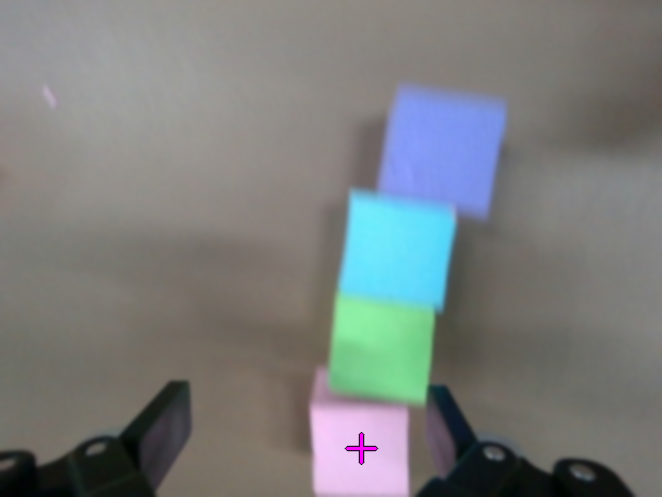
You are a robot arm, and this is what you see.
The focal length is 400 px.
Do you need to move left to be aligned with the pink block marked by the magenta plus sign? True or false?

False.

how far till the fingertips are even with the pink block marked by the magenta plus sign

60 millimeters.

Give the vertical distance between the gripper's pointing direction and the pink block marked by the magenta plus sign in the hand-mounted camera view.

Down 56 millimeters.

